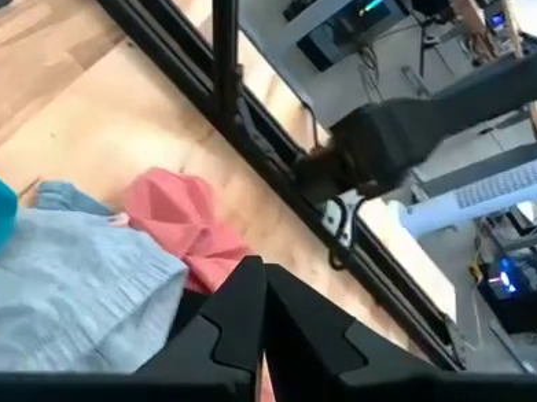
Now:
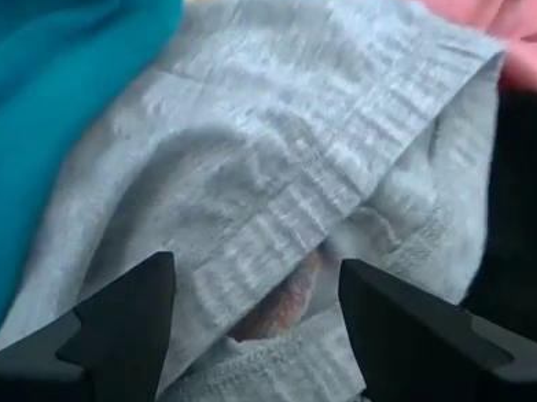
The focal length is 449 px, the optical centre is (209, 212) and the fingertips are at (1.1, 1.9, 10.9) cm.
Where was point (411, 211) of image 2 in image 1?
[119, 357]
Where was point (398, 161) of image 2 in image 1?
[115, 328]
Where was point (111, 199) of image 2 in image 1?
out of view
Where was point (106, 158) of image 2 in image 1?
out of view
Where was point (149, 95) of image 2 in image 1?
out of view
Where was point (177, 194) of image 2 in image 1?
out of view
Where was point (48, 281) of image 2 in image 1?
out of view
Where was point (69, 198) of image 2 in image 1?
out of view
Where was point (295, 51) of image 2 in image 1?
[72, 261]
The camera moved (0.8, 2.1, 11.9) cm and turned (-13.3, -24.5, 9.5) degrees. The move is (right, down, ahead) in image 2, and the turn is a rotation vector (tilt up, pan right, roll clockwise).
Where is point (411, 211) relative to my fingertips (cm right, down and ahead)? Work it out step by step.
In image 1: (119, 357)
Lens distortion: small
Without the rotation = (119, 357) rotated by (13.3, 24.5, -9.5) degrees = (330, 245)
Parallax in x = 330 - 411 = -81 px
Pixels from centre = 330 - 209 = 121 px
Depth = (focal length * move right - pixels from centre * move ahead) / parallax = (449 * 0.8 - 121 * 11.9) / (-81) = (359.2 - 1439.9) / (-81) = -1080.7 / (-81) = 13.3 cm
Right of the camera = (x - centre x) * depth / focal length = (411 - 209) * 13.3 / 449 = 6.0 cm
Down from the camera = (y - centre y) * depth / focal length = (211 - 212) * 13.3 / 449 = 0.0 cm
Offset = (right, down, depth) - fingertips = (6.0, 0.0, 13.3) - (1.1, 1.9, 10.9) = (4.9, -1.9, 2.4) cm
Would closing now pinch that exact spot? no
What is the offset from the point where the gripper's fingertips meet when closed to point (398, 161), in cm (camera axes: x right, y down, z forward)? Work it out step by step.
In image 1: (115, 328)
Lens distortion: small
Without the rotation = (115, 328) rotated by (13.3, 24.5, -9.5) degrees = (321, 218)
Parallax in x = 321 - 398 = -77 px
Pixels from centre = 321 - 209 = 112 px
Depth = (focal length * move right - pixels from centre * move ahead) / parallax = (449 * 0.8 - 112 * 11.9) / (-77) = (359.2 - 1332.8) / (-77) = -973.6 / (-77) = 12.6 cm
Right of the camera = (x - centre x) * depth / focal length = (398 - 209) * 12.6 / 449 = 5.3 cm
Down from the camera = (y - centre y) * depth / focal length = (161 - 212) * 12.6 / 449 = -1.4 cm
Offset = (right, down, depth) - fingertips = (5.3, -1.4, 12.6) - (1.1, 1.9, 10.9) = (4.2, -3.3, 1.7) cm
Would closing now pinch that exact spot? no
